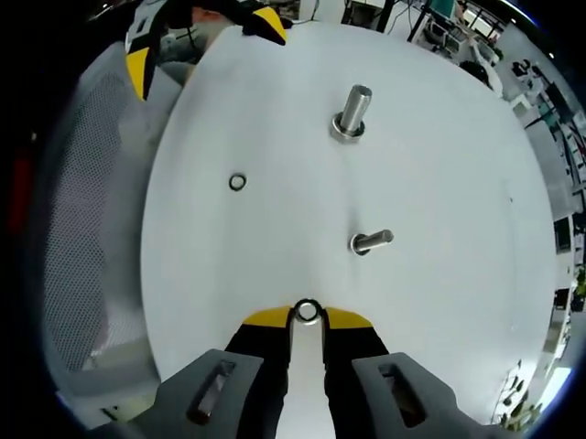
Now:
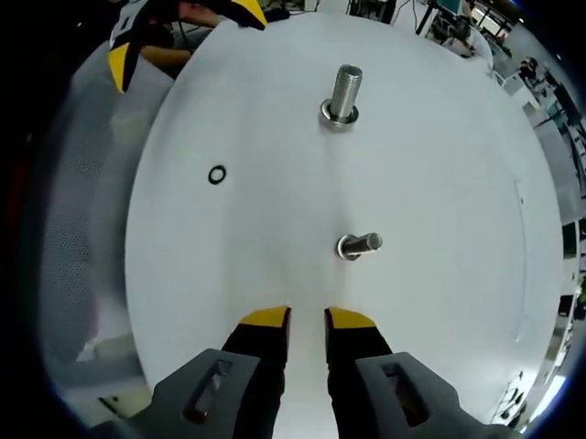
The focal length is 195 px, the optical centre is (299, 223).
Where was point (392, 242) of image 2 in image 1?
[395, 241]
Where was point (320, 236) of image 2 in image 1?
[334, 237]
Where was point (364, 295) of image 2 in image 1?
[374, 288]
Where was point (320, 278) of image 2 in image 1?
[336, 274]
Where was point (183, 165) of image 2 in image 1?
[201, 172]
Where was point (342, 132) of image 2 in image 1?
[350, 143]
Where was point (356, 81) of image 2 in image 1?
[366, 101]
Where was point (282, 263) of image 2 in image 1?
[301, 262]
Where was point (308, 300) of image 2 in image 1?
[325, 294]
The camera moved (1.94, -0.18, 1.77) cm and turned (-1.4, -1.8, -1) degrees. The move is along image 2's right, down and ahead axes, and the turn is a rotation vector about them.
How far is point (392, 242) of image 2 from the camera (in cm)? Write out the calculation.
Match in image 1: (395, 241)
Lens distortion: too large to triangulate
Depth ≈ 14.9 cm
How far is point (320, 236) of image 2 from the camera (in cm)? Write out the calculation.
Match in image 1: (334, 237)
Lens distortion: small
With the camera's turn undone = (334, 237) rotated by (1.4, 1.8, 1) degrees = (340, 233)
Shift in x = 340 - 320 = 20 px
Pixels from centre = 340 - 299 = 41 px
Depth = (focal length × move right - pixels from centre × move ahead) / shift = (195 × 1.94 - 41 × 1.77) / 20 = (378.3 - 72.57) / 20 = 305.73 / 20 = 15.3 cm
